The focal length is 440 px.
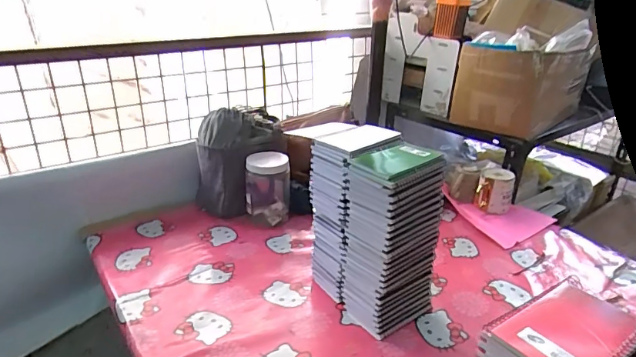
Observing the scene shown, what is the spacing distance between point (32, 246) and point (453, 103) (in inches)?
42.37

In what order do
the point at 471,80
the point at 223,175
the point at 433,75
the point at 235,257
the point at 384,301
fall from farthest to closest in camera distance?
the point at 433,75
the point at 471,80
the point at 223,175
the point at 235,257
the point at 384,301

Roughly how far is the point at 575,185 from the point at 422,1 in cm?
76.4

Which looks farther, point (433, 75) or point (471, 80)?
point (433, 75)

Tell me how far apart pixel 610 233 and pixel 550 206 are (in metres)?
0.382

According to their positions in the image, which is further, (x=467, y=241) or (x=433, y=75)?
(x=433, y=75)

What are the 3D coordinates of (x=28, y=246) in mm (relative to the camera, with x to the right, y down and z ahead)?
(-612, 144, 922)

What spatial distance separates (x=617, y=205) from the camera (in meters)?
1.574

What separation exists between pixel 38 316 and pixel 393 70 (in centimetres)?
113.3

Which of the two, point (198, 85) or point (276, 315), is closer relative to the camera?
point (276, 315)

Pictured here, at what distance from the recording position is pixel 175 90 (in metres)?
1.058

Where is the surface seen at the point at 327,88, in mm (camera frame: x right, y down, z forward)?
(29, -274, 1317)

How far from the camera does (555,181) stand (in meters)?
1.395

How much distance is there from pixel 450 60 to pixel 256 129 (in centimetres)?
58.8

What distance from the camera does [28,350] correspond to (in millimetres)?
945

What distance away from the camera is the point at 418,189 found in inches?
24.87

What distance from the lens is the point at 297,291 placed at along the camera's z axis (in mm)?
797

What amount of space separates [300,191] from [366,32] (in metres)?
0.607

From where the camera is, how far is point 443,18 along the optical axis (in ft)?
3.935

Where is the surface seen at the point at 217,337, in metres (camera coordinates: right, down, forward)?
(-0.162, 0.256, 0.701)

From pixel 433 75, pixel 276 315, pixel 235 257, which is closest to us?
pixel 276 315

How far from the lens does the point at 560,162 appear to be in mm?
1645

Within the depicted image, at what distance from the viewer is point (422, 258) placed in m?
0.705
